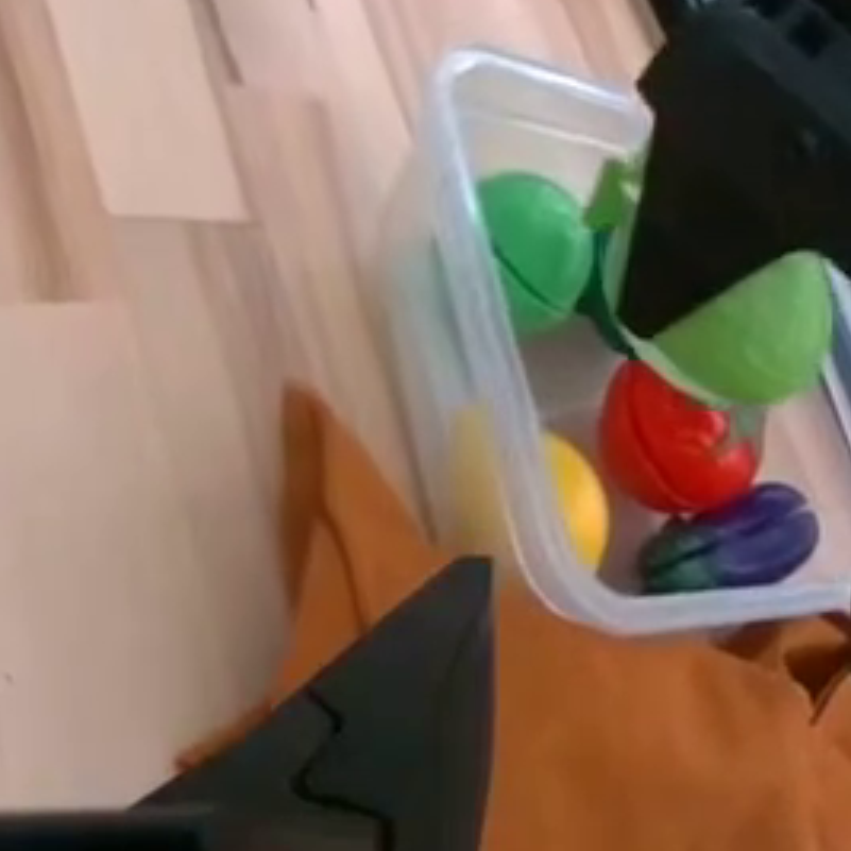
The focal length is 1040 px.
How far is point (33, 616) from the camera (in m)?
0.222
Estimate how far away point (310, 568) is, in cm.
22.3
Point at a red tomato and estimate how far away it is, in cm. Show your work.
Pixel: (680, 457)
Edge pixels: (603, 412), (741, 492)
Size in pixels = √((741 - 603)² + (492 - 412)²) = 160 px
Real size ≈ 5.0 cm
Depth = focal length · real size / size in pixels = 1040 · 5.0 / 160 = 32.5 cm
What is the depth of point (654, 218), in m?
0.243
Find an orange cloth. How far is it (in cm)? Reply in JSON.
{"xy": [686, 807], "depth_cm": 23.6}
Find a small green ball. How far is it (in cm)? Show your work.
Pixel: (530, 211)
Edge pixels: (523, 174), (562, 319)
Size in pixels = √((562 - 523)² + (319 - 174)²) = 150 px
Real size ≈ 4.4 cm
Depth = focal length · real size / size in pixels = 1040 · 4.4 / 150 = 30.5 cm
